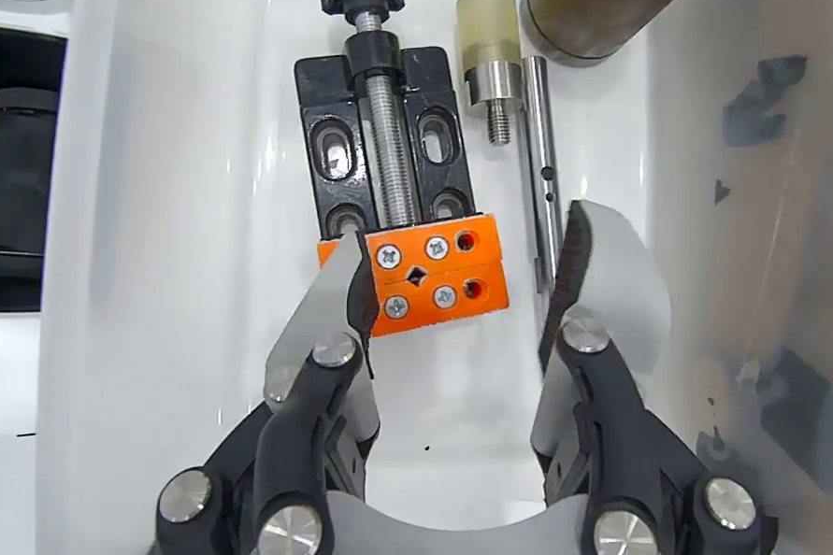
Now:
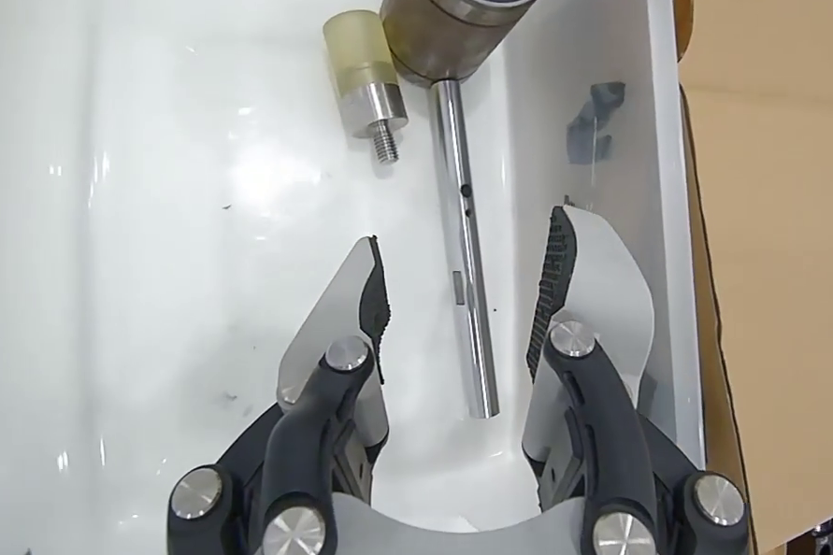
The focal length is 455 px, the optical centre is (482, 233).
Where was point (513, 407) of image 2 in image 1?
hidden
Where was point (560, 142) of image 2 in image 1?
[714, 122]
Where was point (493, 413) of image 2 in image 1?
hidden
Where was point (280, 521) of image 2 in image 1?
on the gripper
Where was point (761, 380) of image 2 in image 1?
out of view
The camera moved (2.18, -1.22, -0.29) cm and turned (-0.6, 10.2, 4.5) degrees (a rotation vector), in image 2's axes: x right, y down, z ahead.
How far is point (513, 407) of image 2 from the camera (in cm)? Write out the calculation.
Same point in image 1: hidden, so can't triangulate
Depth ~ 21.0 cm
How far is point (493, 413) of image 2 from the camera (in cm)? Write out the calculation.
Same point in image 1: hidden, so can't triangulate
Depth ~ 20.4 cm
